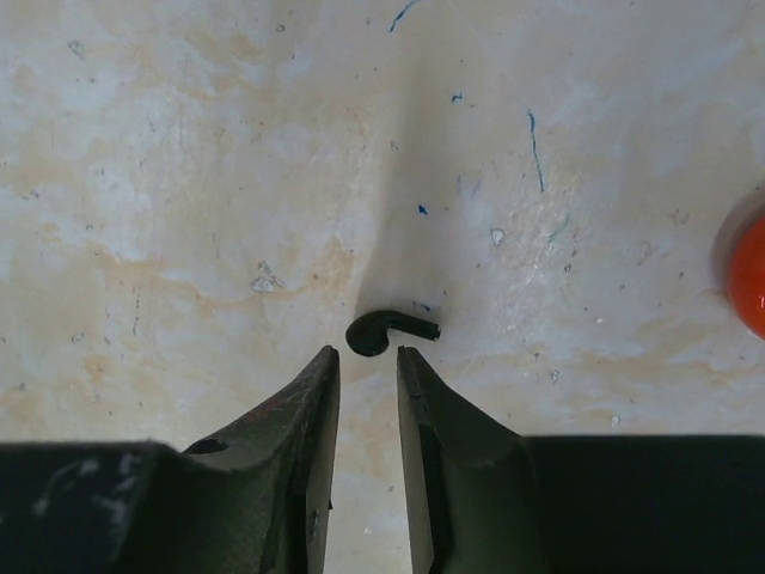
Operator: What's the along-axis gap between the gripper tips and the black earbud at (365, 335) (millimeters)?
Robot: 17
